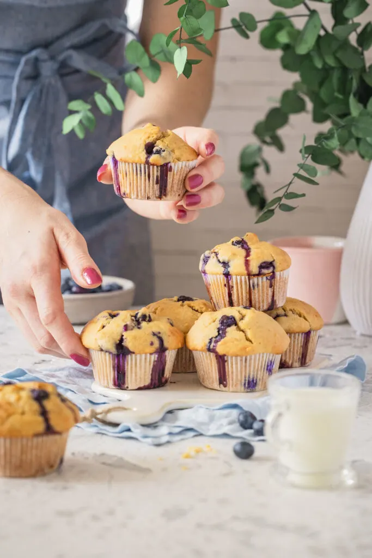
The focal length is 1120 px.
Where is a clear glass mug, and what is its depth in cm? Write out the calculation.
Location: (312, 426)
Opposite edges: (310, 370), (313, 487)
Size in pixels = √((313 - 310)² + (487 - 370)²) = 117 px
Real size ≈ 7.7 cm
Distance from the camera = focal length × real size / size in pixels = 1120 × 7.7 / 117 = 73.7 cm
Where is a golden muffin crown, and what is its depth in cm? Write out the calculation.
Location: (130, 332)
Opposite edges: (81, 331), (183, 334)
Size in pixels = √((183 - 81)² + (334 - 331)²) = 102 px
Real size ≈ 7.9 cm
Distance from the camera = focal length × real size / size in pixels = 1120 × 7.9 / 102 = 86.7 cm
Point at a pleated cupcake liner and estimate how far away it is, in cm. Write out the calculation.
Location: (236, 371)
Opposite edges: (196, 370), (277, 371)
Size in pixels = √((277 - 196)² + (371 - 370)²) = 81 px
Real size ≈ 6.3 cm
Distance from the camera = focal length × real size / size in pixels = 1120 × 6.3 / 81 = 87.1 cm
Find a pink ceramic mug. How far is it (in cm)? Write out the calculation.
Location: (316, 273)
Opposite edges: (303, 237), (334, 323)
Size in pixels = √((334 - 303)² + (323 - 237)²) = 91 px
Real size ≈ 9.6 cm
Distance from the camera = focal length × real size / size in pixels = 1120 × 9.6 / 91 = 118.2 cm
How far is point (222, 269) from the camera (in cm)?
92.7
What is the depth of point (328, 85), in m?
1.112
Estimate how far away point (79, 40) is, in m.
1.285
